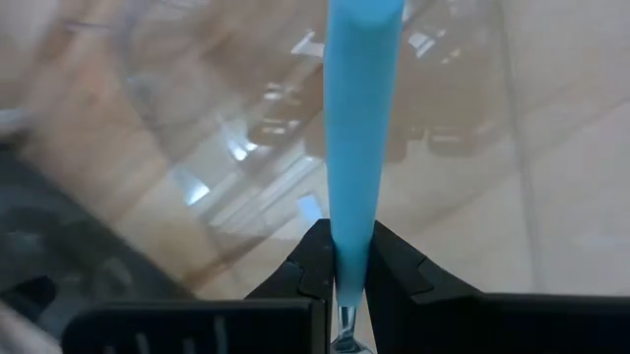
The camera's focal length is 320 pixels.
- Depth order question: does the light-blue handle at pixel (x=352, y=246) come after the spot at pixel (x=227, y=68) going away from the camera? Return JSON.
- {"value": false}
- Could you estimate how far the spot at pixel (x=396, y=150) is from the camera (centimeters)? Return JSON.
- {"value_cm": 14.0}
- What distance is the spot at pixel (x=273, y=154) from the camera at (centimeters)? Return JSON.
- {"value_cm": 14.6}
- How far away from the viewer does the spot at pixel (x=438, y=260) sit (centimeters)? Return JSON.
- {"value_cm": 16.3}
